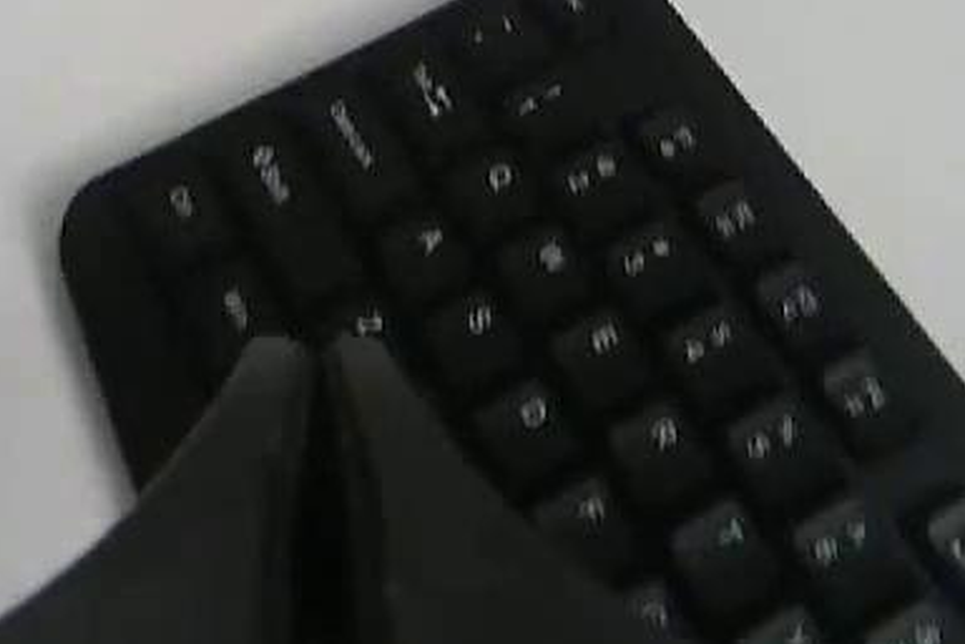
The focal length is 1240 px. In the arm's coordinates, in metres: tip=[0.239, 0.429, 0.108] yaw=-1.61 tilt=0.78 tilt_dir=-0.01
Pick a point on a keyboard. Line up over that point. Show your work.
Keyboard: pixel (528, 189)
Where the gripper would land: (306, 595)
Error right in the image ~ 0.044 m
Error up in the image ~ 0.076 m
Image right, in the arm's axes = (cos(yaw), sin(yaw)) = (cos(-1.61), sin(-1.61)) = (-0.039, -0.999)
Image up, in the arm's axes = (-sin(yaw), cos(yaw)) = (0.999, -0.039)
Move = error right * image right + error up * image up = 0.044 * (-0.039, -0.999) + 0.076 * (0.999, -0.039) = (0.074, -0.047) m
New position = tip + move = (0.239, 0.429) + (0.074, -0.047) = (0.313, 0.382) m
Distance to move = sqrt(0.074**2 + (-0.047)**2) = 0.088 m
Lined up to begin with (within 0.02 m)? 0.088 >= 0.02, so no
